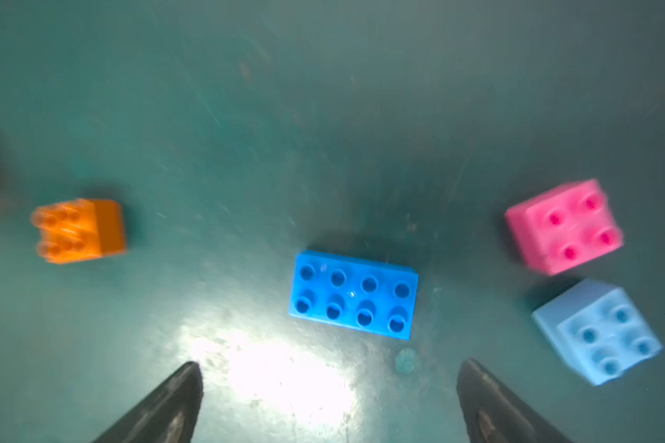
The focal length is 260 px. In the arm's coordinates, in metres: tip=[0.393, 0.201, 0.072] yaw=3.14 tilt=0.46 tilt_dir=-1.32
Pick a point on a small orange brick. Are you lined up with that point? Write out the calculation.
Small orange brick: at (82, 228)
Where the gripper would land: (334, 318)
Error right in the image ≈ -0.147 m
Error up in the image ≈ 0.050 m
Image right, in the arm's axes = (cos(yaw), sin(yaw)) = (cos(3.14), sin(3.14)) = (-1.000, 0.002)
Image up, in the arm's axes = (-sin(yaw), cos(yaw)) = (-0.002, -1.000)
Move = error right × image right + error up × image up = -0.147 × (-1.000, 0.002) + 0.050 × (-0.002, -1.000) = (0.147, -0.050) m
New position = tip + move = (0.393, 0.201) + (0.147, -0.050) = (0.540, 0.151) m
Distance to move = √(0.147² + (-0.050)²) = 0.155 m
Lined up (within 0.02 m)? 0.155 ≥ 0.02, so no
